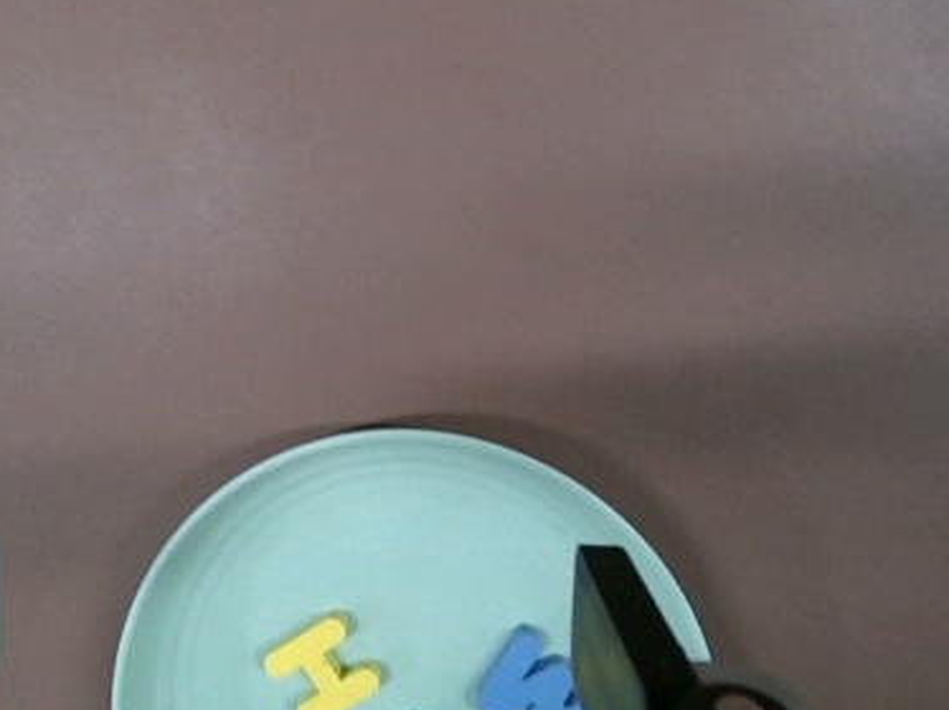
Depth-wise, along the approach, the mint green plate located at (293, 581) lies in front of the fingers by 0.175 m.
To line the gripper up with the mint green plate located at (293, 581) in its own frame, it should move 0.009 m left and 0.080 m down.
